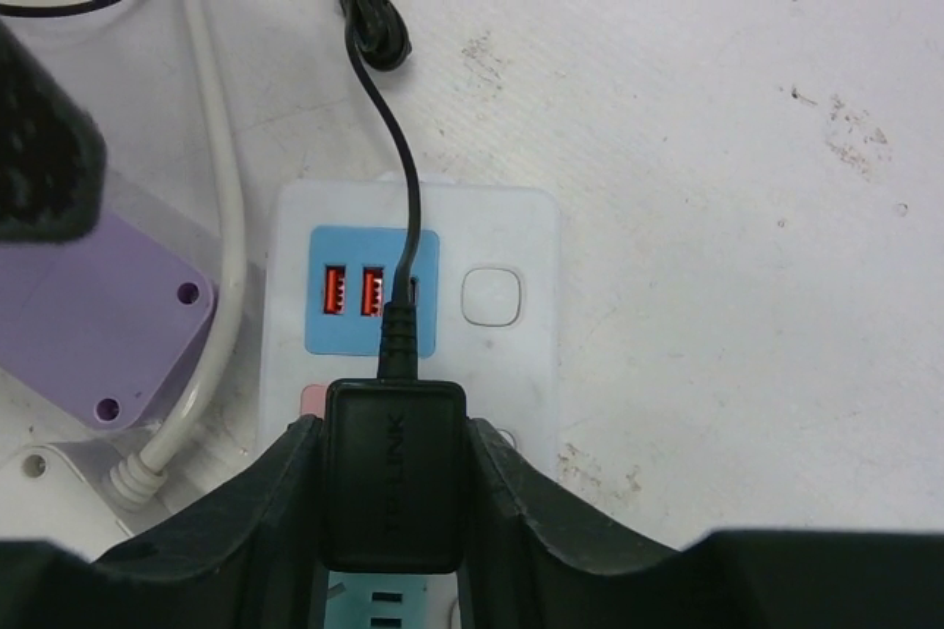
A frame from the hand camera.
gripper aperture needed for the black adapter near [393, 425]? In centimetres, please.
around 2.6 centimetres
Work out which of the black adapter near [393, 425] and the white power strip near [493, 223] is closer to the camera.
the black adapter
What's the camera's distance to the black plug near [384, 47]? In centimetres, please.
around 19.7 centimetres
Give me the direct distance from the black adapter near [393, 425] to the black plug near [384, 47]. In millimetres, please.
around 133 millimetres
